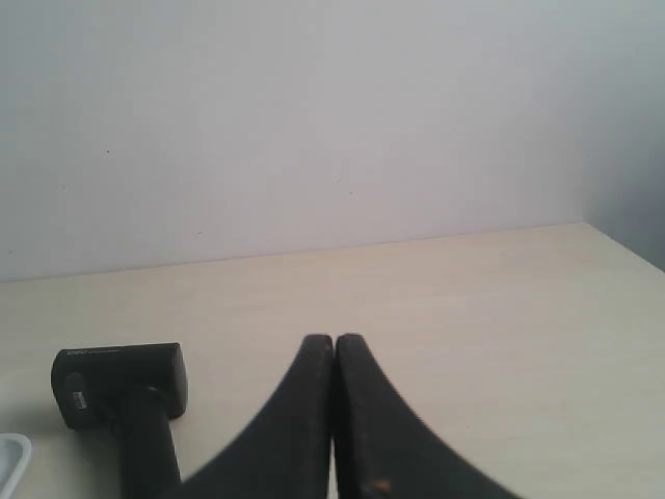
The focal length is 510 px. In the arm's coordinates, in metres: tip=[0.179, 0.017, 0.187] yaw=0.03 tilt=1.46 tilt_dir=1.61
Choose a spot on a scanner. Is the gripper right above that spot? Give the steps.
Scanner: pixel (128, 399)
Going straight down, the gripper lands: below the image
Error right in the image: about -0.151 m
Error up in the image: about 0.169 m
Image right, in the arm's axes = (cos(yaw), sin(yaw)) = (cos(0.03), sin(0.03)) = (1.000, 0.030)
Image up, in the arm's axes = (-sin(yaw), cos(yaw)) = (-0.030, 1.000)
Move = error right * image right + error up * image up = -0.151 * (1.000, 0.030) + 0.169 * (-0.030, 1.000) = (-0.156, 0.164) m
New position = tip + move = (0.179, 0.017) + (-0.156, 0.164) = (0.023, 0.181) m
Length of the move = sqrt((-0.156)^2 + 0.164^2) = 0.226 m
Lined up (within 0.02 m)? 0.226 >= 0.02, so no
